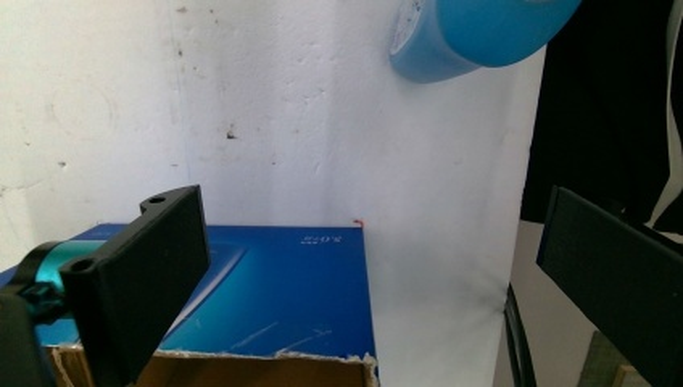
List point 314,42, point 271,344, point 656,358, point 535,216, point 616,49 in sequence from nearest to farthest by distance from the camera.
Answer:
point 656,358 < point 271,344 < point 314,42 < point 616,49 < point 535,216

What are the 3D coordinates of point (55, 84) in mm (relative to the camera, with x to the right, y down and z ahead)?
(-238, -91, 288)

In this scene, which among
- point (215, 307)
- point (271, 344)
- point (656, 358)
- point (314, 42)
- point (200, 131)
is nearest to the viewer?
point (656, 358)

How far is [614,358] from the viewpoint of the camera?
110.3 cm

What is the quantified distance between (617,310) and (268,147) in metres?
0.265

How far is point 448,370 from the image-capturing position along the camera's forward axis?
0.362m

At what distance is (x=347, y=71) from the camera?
283mm

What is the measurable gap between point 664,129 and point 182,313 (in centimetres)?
43.7

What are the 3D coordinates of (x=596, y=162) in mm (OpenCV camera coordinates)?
(263, -32, 357)

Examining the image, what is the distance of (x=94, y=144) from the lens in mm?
302

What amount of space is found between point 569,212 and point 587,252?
1.1cm

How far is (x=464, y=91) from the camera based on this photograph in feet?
0.939

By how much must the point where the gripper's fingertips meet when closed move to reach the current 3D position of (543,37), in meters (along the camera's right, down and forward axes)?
(0.062, -0.063, 0.010)

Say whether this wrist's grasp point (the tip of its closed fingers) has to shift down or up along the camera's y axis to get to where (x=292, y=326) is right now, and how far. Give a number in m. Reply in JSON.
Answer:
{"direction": "down", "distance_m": 0.062}

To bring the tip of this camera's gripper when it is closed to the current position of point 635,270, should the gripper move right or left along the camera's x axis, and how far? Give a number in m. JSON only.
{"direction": "right", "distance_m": 0.050}

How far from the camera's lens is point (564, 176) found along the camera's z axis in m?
0.369

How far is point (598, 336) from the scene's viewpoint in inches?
42.69

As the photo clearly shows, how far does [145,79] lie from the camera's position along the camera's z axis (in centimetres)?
28.7

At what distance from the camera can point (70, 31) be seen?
0.277 metres

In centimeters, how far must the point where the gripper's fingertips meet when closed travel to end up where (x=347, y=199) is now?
19.9

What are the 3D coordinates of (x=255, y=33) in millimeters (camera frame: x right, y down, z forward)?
(-68, -127, 276)

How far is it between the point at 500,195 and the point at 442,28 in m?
0.219

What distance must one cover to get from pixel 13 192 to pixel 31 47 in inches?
5.15

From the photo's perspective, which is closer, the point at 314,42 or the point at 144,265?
the point at 144,265

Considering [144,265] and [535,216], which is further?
[535,216]

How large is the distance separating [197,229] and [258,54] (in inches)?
8.83

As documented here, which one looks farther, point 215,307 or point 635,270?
point 215,307
